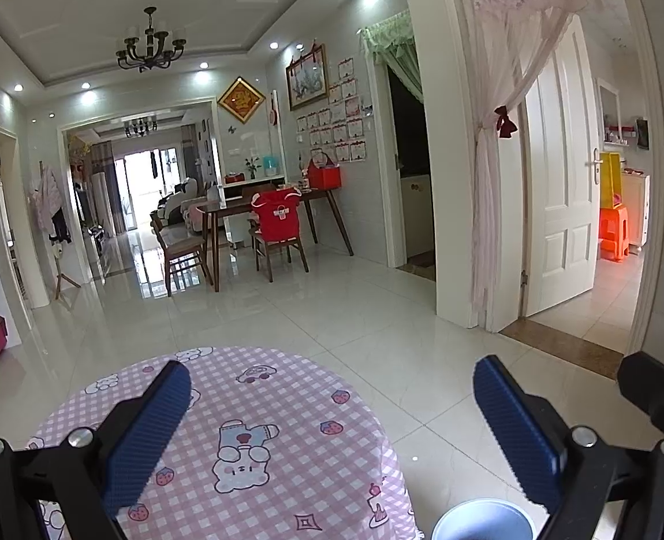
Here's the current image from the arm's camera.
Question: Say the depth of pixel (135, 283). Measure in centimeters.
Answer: Estimated at 357.5 centimeters.

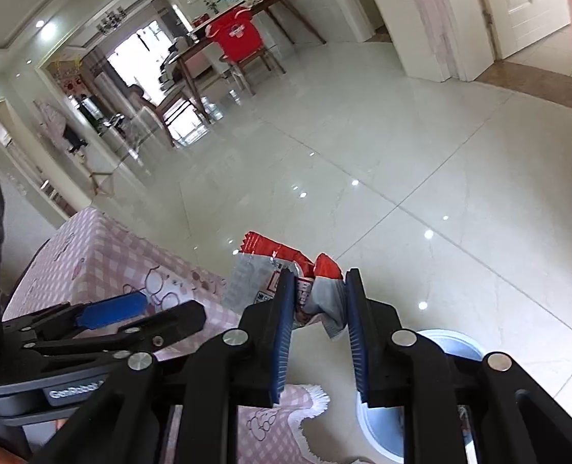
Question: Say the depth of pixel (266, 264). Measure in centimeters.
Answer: Estimated at 14.8 centimeters.

